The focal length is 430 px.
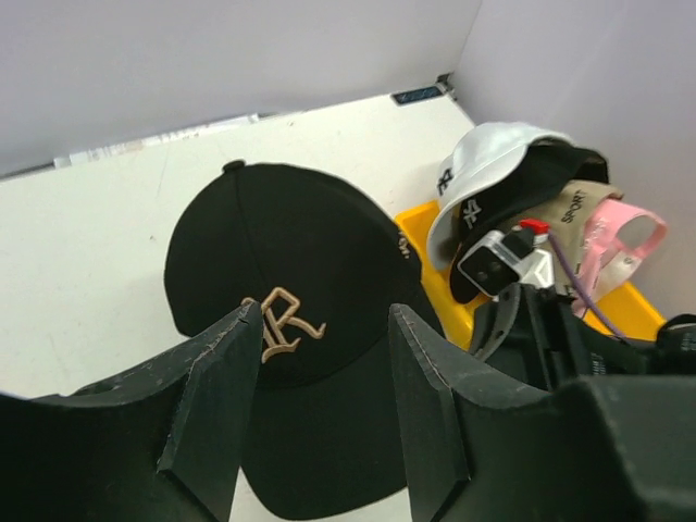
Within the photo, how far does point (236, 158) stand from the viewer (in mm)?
674

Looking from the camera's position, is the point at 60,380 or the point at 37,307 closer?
the point at 60,380

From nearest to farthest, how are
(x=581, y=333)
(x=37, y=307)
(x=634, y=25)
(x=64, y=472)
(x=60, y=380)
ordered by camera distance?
(x=64, y=472) → (x=581, y=333) → (x=60, y=380) → (x=37, y=307) → (x=634, y=25)

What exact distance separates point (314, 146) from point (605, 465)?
712 mm

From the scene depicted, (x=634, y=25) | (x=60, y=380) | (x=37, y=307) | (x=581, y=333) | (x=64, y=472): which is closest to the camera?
(x=64, y=472)

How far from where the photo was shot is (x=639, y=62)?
56.7 cm

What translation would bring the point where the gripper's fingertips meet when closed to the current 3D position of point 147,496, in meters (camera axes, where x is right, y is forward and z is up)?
(-0.026, -0.082, -0.020)

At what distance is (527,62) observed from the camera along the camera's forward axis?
0.716 m

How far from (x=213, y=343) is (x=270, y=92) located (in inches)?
27.43

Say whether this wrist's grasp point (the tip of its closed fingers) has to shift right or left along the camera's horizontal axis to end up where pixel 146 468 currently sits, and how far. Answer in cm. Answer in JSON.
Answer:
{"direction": "left", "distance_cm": 2.4}

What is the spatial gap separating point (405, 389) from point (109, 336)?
1.614 feet

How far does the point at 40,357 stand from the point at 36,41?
37.5 centimetres

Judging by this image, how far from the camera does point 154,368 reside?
8.9cm

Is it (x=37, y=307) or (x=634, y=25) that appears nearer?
(x=37, y=307)

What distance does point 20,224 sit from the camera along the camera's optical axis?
0.564m

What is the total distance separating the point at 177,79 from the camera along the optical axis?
0.629 m

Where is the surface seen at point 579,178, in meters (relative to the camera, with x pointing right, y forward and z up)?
(0.298, 0.528, 0.107)

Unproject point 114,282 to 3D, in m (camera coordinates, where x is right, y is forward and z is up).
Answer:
(-0.286, 0.540, -0.022)

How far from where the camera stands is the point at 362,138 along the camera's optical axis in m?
0.734

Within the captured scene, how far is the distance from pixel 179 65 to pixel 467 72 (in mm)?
547

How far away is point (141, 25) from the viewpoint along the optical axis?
0.546m

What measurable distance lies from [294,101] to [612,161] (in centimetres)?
52.6

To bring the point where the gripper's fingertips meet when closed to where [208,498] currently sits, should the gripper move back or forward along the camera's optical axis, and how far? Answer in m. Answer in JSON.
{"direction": "back", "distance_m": 0.058}

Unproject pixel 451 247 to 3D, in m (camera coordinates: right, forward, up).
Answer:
(0.141, 0.537, 0.022)

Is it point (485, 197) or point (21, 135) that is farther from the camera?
point (21, 135)

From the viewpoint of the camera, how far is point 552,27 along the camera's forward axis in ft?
2.161

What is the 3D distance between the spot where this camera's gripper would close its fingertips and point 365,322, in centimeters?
13.5
